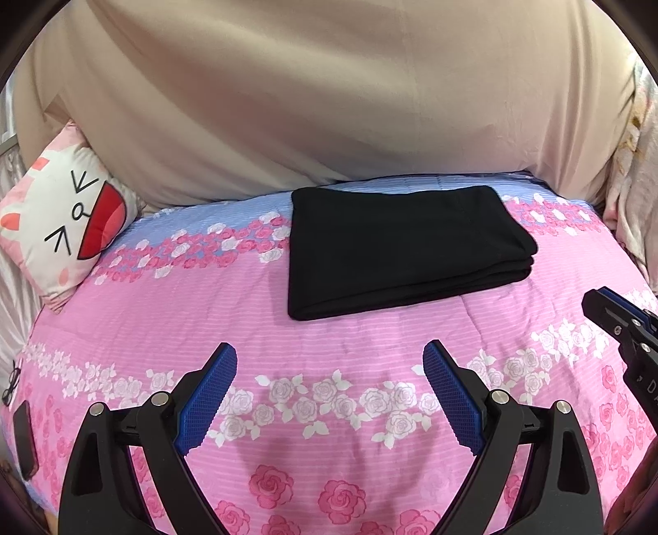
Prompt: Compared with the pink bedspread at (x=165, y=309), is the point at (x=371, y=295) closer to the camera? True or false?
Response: true

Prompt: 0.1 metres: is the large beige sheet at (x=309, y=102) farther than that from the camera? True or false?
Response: true

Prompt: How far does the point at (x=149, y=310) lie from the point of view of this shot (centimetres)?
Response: 29.2 centimetres

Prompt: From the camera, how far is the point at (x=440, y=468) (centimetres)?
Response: 13.7 centimetres

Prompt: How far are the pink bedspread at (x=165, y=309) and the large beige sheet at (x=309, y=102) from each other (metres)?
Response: 0.345 metres

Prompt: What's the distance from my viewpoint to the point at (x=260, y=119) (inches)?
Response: 12.8 inches

